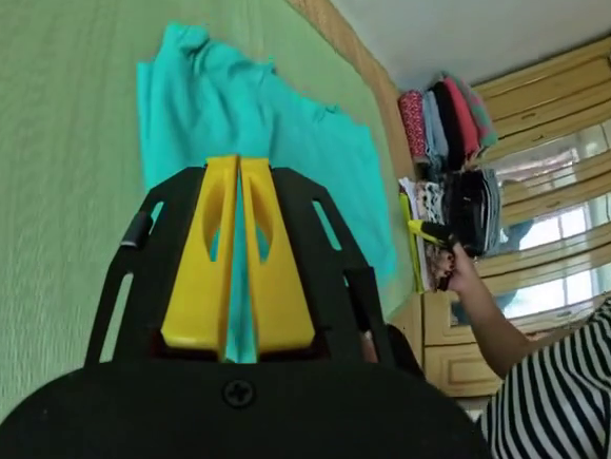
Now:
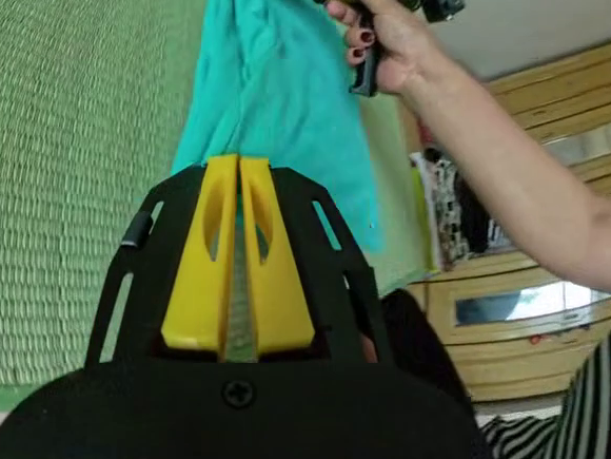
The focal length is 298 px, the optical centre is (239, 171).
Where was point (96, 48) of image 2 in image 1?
[92, 236]
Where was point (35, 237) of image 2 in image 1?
hidden
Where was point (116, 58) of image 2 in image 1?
[110, 239]
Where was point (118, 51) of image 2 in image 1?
[110, 231]
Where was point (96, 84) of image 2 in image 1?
[99, 270]
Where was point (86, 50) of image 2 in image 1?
[85, 241]
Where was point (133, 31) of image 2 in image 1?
[119, 204]
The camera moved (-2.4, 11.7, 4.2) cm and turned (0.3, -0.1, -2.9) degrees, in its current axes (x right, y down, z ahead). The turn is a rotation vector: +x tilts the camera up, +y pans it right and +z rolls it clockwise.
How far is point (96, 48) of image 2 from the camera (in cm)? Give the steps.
Match in image 1: (92, 236)
Lens distortion: too large to triangulate
Depth ~ 15.9 cm
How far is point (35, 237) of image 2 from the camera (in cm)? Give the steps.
Match in image 1: hidden, so can't triangulate
Depth ~ 11.3 cm
